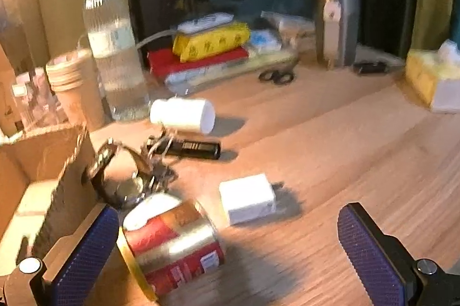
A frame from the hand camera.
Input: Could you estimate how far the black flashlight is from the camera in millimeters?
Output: 318
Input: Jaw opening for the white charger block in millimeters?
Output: 45
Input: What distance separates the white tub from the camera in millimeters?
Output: 348
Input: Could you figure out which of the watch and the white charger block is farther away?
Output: watch
